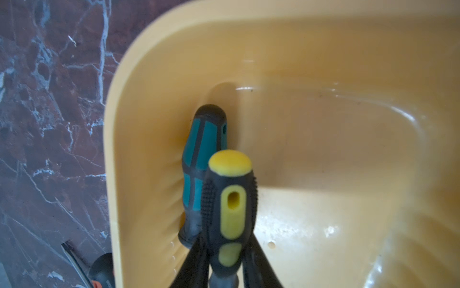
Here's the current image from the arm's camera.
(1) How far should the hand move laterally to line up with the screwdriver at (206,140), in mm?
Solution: left 11 millimeters
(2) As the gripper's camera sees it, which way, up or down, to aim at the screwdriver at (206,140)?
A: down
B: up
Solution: B
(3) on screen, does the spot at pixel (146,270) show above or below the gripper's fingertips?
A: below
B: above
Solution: A
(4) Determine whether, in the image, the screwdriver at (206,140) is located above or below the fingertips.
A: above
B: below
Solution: A
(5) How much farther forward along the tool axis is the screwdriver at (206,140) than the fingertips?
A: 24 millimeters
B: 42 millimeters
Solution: A
